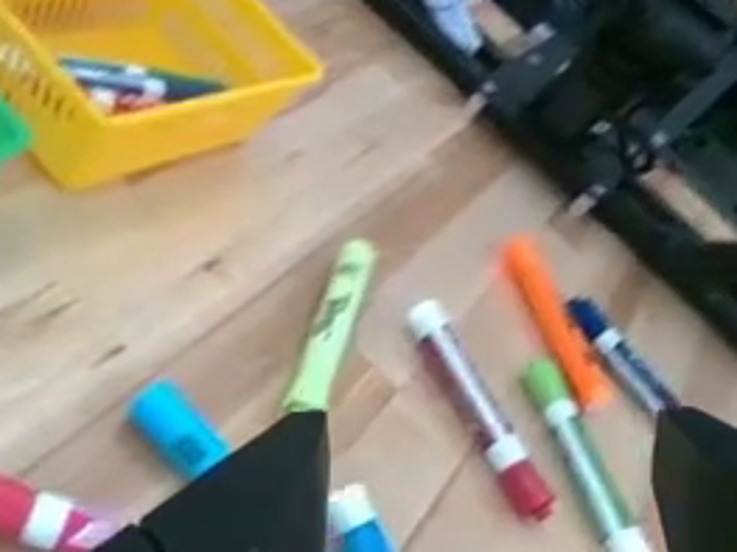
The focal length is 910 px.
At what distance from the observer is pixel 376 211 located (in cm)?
52.0

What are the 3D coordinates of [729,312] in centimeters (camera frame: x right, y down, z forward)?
(26.5, 2.7, 65.0)

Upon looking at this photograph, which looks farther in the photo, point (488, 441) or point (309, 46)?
point (309, 46)

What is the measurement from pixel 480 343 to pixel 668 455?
39.2 centimetres

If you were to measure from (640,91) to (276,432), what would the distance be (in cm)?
59.8

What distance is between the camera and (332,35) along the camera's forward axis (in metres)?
0.625

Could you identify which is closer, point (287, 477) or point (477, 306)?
point (287, 477)

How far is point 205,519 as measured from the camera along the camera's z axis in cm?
7.5

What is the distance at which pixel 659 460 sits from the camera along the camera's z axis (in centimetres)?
10.4

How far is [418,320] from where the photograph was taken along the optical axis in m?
0.455

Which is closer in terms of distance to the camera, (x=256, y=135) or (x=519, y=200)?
(x=256, y=135)

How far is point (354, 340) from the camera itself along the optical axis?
1.439 ft

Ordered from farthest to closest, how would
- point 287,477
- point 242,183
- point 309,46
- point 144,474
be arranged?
1. point 309,46
2. point 242,183
3. point 144,474
4. point 287,477

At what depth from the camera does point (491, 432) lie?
0.429 metres

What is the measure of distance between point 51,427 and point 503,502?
207 mm

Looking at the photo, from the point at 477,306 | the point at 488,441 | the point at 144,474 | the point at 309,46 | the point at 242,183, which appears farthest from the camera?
the point at 309,46

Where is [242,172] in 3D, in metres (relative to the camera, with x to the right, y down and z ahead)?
(-0.065, -0.053, 0.477)

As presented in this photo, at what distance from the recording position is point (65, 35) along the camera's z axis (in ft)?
1.519

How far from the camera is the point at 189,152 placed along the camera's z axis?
44.6 centimetres

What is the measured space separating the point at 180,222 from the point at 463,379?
153 millimetres

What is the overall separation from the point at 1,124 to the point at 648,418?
0.387 meters

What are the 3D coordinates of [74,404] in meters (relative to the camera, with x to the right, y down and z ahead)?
(-0.107, 0.047, 0.335)

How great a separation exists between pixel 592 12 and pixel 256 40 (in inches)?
10.51
